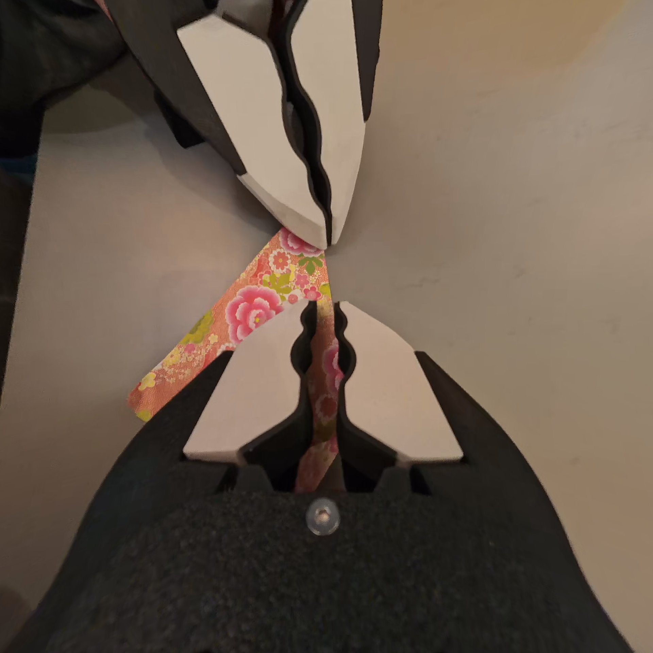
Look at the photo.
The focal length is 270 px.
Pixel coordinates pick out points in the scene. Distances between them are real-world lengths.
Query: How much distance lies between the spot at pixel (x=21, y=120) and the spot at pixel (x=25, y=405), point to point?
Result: ~171 millimetres.
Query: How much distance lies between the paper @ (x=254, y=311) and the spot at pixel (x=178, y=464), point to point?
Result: ~97 millimetres.
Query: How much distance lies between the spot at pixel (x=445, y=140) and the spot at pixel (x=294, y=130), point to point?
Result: ~92 millimetres.
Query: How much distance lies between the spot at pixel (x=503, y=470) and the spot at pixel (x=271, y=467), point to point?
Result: ~54 millimetres.
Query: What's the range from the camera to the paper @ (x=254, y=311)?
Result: ~149 millimetres.
